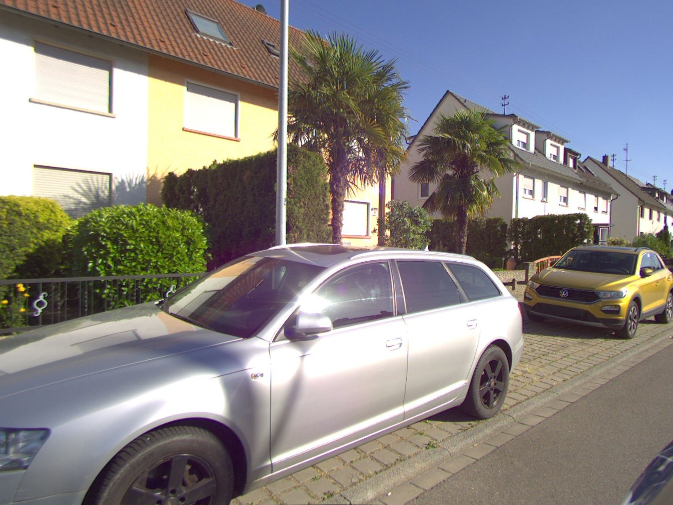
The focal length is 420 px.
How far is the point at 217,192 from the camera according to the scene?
8.16 meters

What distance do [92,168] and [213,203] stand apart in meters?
4.06

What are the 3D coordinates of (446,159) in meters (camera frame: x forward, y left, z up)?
(13.31, -3.50, 2.86)

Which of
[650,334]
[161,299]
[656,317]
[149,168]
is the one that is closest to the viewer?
[161,299]

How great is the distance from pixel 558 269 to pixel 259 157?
598 centimetres

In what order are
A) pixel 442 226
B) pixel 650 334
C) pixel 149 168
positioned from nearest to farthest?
pixel 650 334 < pixel 149 168 < pixel 442 226

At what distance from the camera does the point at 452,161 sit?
12.7 metres

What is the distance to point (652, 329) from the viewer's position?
792cm

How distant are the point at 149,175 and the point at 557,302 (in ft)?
32.6

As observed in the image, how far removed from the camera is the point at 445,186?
480 inches

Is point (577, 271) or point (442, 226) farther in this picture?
point (442, 226)

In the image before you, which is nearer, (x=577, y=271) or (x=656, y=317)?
(x=577, y=271)

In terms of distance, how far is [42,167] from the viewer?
9484 mm

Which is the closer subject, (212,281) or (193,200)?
(212,281)

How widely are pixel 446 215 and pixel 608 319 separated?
6622 millimetres

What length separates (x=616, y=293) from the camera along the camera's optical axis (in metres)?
7.12

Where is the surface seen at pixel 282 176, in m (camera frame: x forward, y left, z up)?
(6.21, 0.81, 1.08)

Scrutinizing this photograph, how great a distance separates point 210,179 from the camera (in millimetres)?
8347

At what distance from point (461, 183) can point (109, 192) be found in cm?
940

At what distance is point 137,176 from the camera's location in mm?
10733

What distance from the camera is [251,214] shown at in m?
6.97

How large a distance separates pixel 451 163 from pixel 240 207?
25.4ft

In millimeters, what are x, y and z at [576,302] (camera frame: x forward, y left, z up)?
(7253, -4162, -831)
